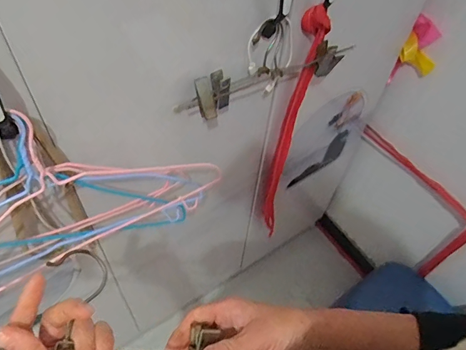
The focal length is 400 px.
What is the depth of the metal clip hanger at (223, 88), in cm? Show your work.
Edge pixels: (177, 113), (352, 45)
Physical span ≈ 29.6 cm
Apparent span = √((352 − 177)² + (113 − 45)²) = 188 px
Distance from the camera = focal length × physical span / apparent span = 400 × 29.6 / 188 = 63.0 cm
